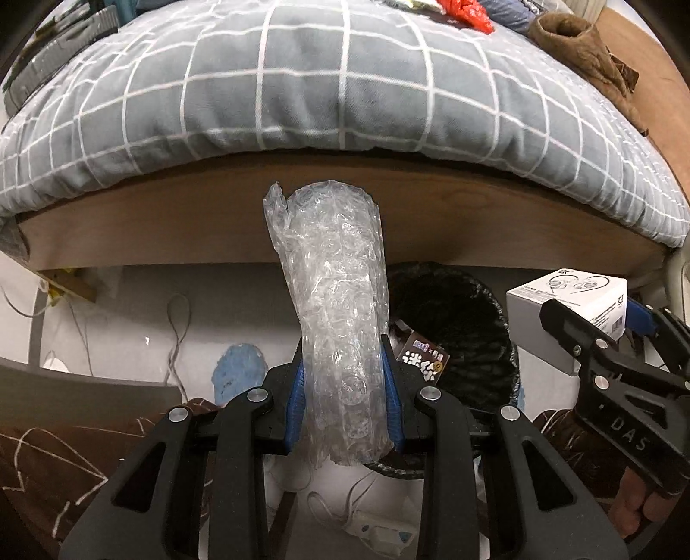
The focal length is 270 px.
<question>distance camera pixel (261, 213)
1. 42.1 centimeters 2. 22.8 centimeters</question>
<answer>2.</answer>
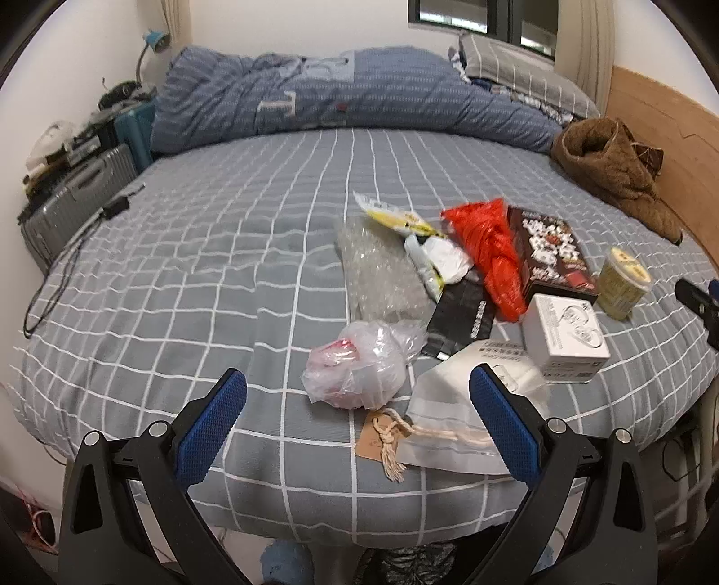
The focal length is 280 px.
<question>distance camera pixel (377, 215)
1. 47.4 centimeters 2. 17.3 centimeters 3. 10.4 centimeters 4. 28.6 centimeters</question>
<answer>4.</answer>
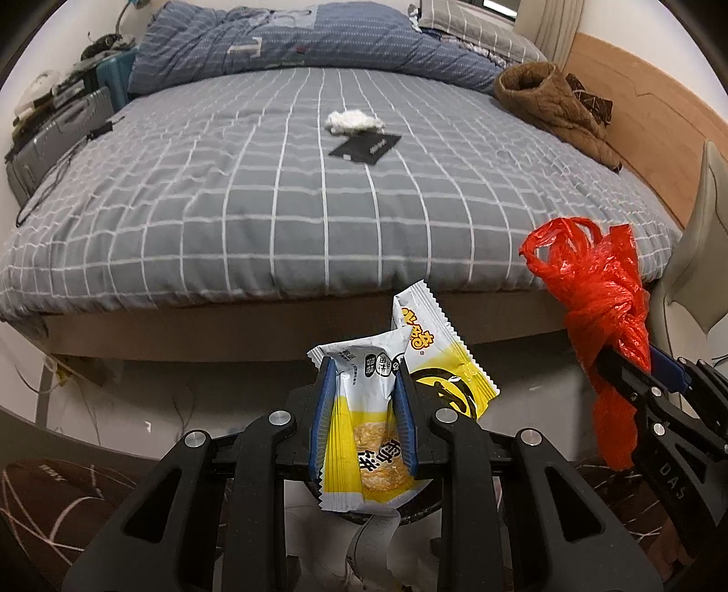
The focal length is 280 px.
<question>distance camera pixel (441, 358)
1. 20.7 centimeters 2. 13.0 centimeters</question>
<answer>2.</answer>
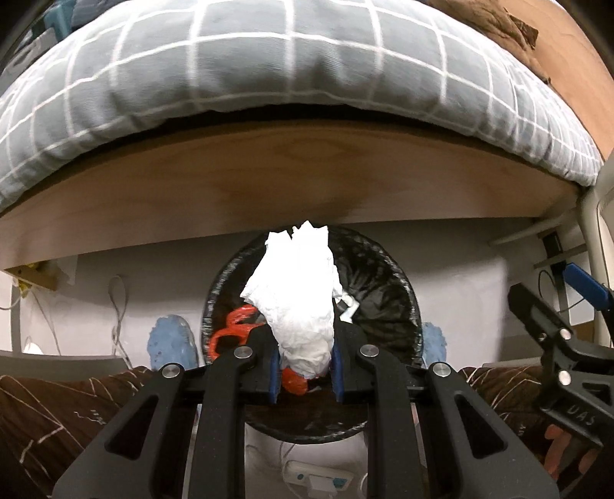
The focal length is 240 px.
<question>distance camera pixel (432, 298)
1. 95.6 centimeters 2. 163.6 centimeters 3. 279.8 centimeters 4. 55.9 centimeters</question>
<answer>4.</answer>
